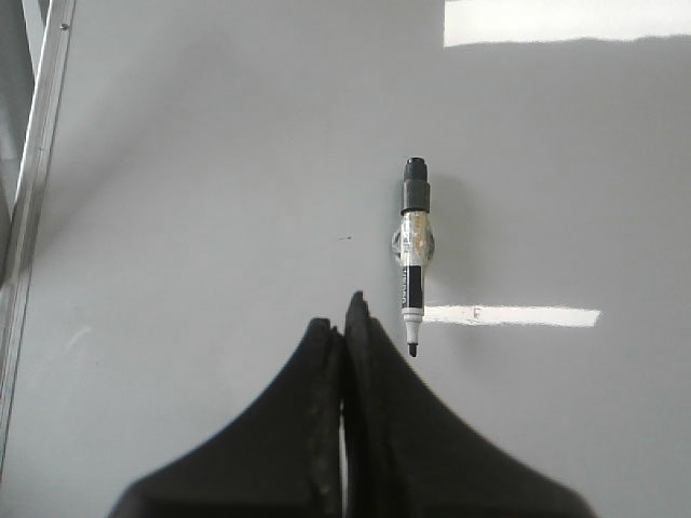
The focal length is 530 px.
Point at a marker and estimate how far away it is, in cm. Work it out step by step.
Position in the image: (416, 231)
Edge pixels: (416, 158), (416, 345)
Size in pixels = 345 - 158 = 187 px
Real size ≈ 13.0 cm
Depth = focal length × real size / size in pixels = 530 × 13.0 / 187 = 36.8 cm
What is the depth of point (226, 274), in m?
0.383
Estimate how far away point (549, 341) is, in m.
0.364
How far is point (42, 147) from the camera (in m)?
0.402
